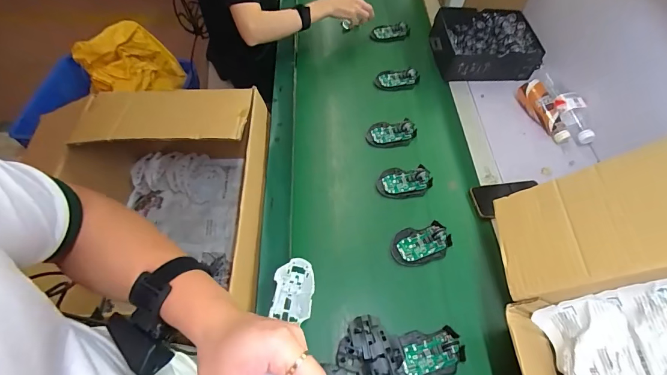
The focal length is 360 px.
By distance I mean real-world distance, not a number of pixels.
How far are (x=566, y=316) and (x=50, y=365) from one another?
22.92 inches

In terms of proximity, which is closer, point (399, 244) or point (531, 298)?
point (531, 298)

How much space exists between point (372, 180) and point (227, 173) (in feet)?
1.546

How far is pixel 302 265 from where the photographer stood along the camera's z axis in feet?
2.055

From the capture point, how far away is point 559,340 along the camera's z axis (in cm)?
51.4

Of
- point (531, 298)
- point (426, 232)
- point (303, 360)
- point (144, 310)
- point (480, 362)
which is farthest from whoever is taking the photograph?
point (426, 232)

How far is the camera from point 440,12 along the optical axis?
0.965 m

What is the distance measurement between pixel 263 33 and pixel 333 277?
0.617 meters

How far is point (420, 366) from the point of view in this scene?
1.858 ft

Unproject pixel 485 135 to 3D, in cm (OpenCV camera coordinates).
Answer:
(35.8, -12.3, 85.3)

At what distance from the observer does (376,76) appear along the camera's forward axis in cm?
94.3

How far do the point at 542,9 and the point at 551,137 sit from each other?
15.52 inches

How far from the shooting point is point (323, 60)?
1.007 meters

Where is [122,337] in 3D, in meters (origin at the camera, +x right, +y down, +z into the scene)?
(-0.197, 0.140, 0.338)

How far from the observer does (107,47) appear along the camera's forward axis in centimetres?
139.2

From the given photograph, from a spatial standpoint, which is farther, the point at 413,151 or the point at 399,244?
the point at 413,151

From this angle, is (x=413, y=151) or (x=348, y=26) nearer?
(x=413, y=151)

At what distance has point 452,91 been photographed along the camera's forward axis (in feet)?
3.004

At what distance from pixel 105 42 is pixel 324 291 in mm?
1305

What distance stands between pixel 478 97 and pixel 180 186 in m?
0.800

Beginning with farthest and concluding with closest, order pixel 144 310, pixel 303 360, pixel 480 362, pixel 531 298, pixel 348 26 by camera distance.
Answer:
1. pixel 348 26
2. pixel 480 362
3. pixel 531 298
4. pixel 144 310
5. pixel 303 360

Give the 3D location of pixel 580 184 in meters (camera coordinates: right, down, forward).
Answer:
(0.354, -0.004, 0.518)

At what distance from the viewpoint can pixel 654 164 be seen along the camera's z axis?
466 millimetres
